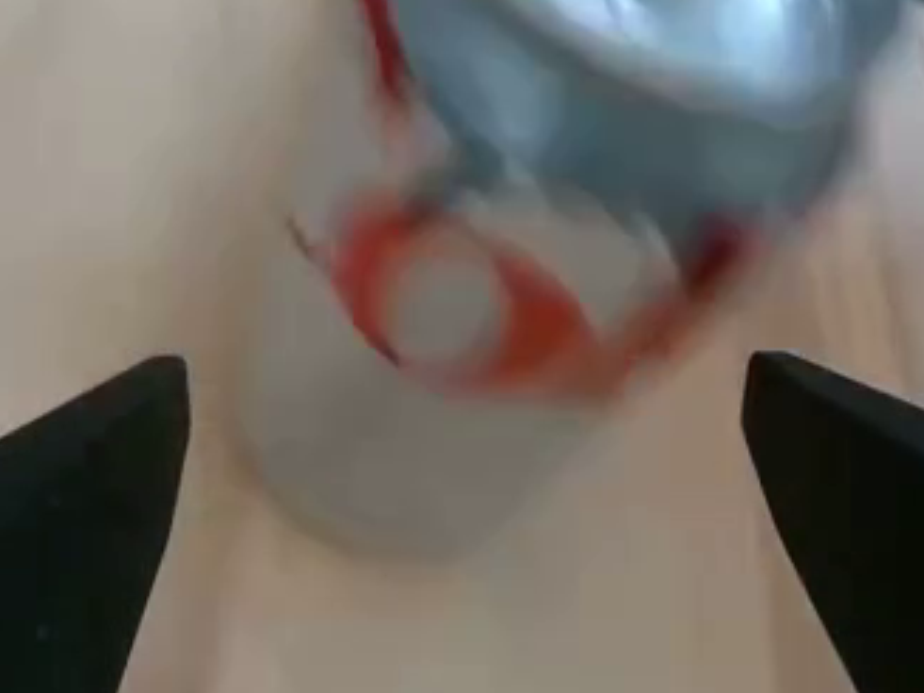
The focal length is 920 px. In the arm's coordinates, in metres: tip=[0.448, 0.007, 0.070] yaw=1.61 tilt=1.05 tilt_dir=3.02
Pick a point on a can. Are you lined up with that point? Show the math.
Can: at (583, 140)
Going straight down, the gripper lands at: (339, 586)
Error right in the picture ≈ 0.003 m
Error up in the picture ≈ 0.014 m
Picture right, in the arm's axes = (cos(yaw), sin(yaw)) = (cos(1.61), sin(1.61)) = (-0.039, 0.999)
Picture up, in the arm's axes = (-sin(yaw), cos(yaw)) = (-0.999, -0.039)
Move = error right × picture right + error up × picture up = 0.003 × (-0.039, 0.999) + 0.014 × (-0.999, -0.039) = (-0.014, 0.002) m
Target = tip + move = (0.448, 0.007) + (-0.014, 0.002) = (0.434, 0.009) m
Length of the move = √((-0.014)² + 0.002²) = 0.014 m
Lined up (within 0.02 m)? 0.014 < 0.02, so yes
